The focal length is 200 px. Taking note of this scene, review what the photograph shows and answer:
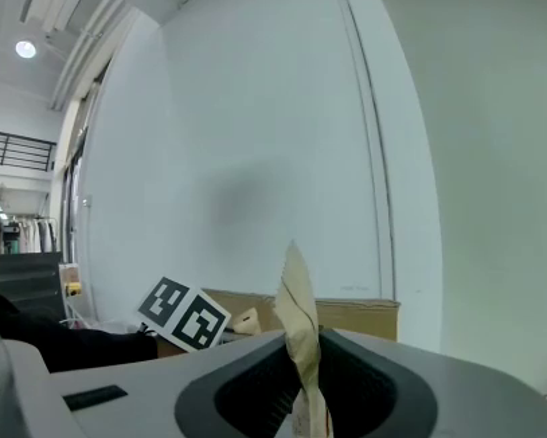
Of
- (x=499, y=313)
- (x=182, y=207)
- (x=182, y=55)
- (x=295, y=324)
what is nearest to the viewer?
(x=295, y=324)

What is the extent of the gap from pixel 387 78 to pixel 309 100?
0.205 meters

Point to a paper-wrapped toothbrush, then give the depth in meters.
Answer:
[299,344], 0.087 meters

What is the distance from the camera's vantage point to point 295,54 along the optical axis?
53.0 centimetres

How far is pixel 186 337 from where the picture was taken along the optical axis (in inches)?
7.84

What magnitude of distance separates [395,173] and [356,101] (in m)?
0.216

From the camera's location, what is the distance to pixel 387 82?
366mm

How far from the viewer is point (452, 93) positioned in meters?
0.391

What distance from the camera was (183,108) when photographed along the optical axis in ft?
2.549

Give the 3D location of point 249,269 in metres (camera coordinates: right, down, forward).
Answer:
(-0.067, 0.135, 0.548)

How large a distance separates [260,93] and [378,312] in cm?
66.5

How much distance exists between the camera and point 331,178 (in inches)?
17.61

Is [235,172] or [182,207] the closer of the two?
[235,172]

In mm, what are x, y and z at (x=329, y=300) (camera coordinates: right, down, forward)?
(116, 175, 401)

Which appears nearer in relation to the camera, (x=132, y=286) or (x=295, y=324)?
(x=295, y=324)

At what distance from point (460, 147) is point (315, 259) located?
1.628 ft

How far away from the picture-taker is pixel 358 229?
406mm

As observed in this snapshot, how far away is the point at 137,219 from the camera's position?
90.0cm
